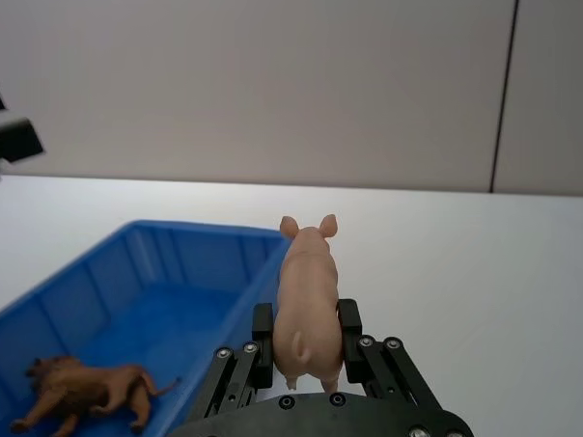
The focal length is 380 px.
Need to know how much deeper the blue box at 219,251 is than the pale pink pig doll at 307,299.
19.0 centimeters
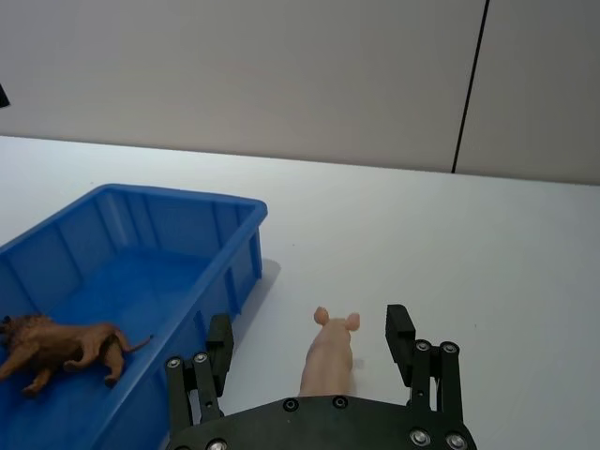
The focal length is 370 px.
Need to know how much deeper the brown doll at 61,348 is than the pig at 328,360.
3.7 centimeters
